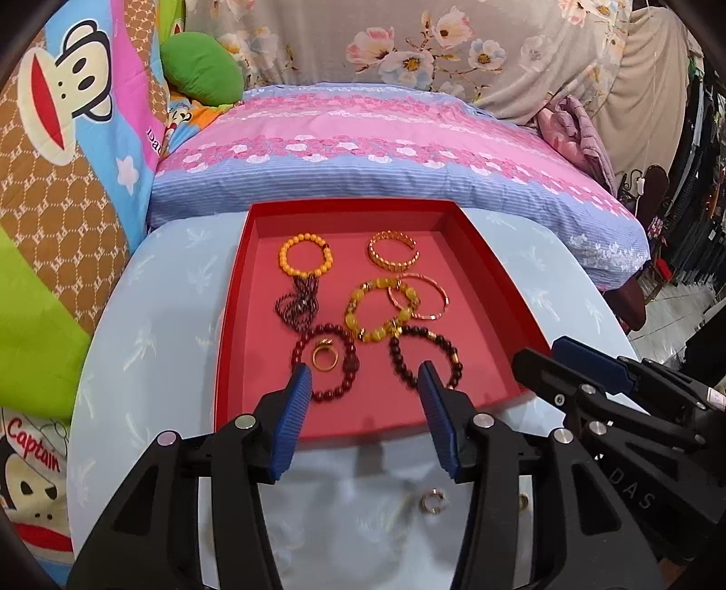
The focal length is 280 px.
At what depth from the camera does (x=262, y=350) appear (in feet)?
0.706

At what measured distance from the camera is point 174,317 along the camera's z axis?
22.7 cm

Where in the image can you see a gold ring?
(325, 359)

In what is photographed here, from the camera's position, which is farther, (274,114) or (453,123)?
(453,123)

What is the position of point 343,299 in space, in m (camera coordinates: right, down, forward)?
(-0.019, 0.004, 0.259)

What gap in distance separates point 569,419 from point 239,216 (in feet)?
1.279

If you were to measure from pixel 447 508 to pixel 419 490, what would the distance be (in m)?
0.025

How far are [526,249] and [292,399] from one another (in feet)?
1.224

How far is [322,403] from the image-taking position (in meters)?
0.192

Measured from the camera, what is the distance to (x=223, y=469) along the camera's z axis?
0.182 feet

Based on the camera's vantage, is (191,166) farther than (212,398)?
Yes

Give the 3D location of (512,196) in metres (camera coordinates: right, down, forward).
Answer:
(0.263, -0.175, 0.423)

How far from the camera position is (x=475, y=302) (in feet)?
0.887

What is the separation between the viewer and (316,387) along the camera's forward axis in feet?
0.656

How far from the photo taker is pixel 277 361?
21.0cm

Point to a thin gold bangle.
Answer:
(420,297)

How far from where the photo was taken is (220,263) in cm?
27.8

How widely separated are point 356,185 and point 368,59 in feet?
2.706

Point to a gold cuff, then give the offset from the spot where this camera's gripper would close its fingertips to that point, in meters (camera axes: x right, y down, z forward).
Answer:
(391, 257), offset (0.031, -0.076, 0.173)

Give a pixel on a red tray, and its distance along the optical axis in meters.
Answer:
(236, 282), 0.209 meters

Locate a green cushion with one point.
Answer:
(202, 75)

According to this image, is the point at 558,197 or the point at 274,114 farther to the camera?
the point at 274,114
